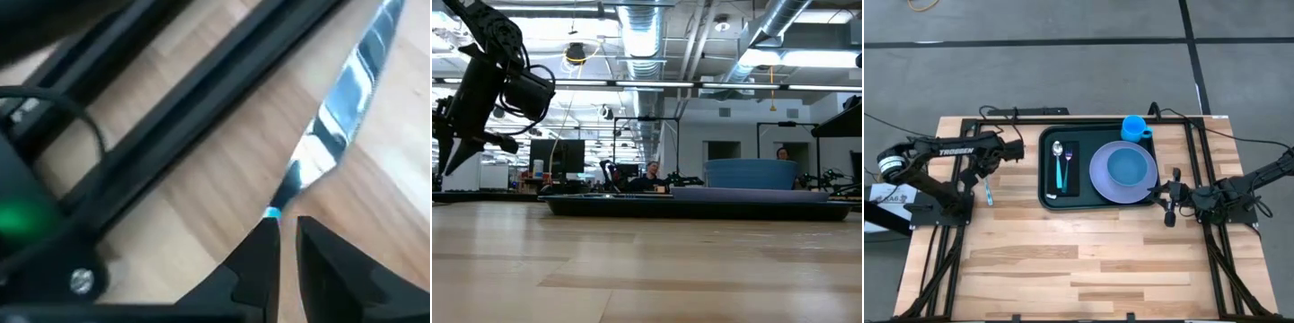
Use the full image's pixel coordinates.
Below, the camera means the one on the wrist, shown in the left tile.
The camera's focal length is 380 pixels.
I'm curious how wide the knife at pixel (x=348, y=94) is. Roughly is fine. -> about 2 cm
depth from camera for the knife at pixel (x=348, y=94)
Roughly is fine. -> about 16 cm
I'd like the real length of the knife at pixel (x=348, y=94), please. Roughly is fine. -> about 10 cm
